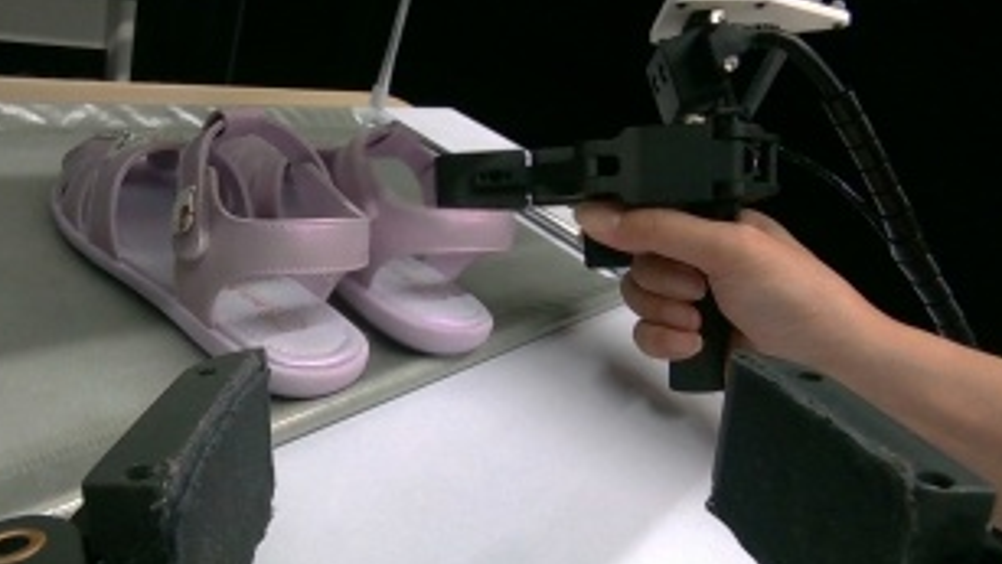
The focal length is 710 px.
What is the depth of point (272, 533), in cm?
20.7
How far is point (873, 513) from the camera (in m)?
0.073
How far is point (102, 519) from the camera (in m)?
0.070
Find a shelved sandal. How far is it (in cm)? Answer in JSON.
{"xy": [210, 216], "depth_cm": 22.7}
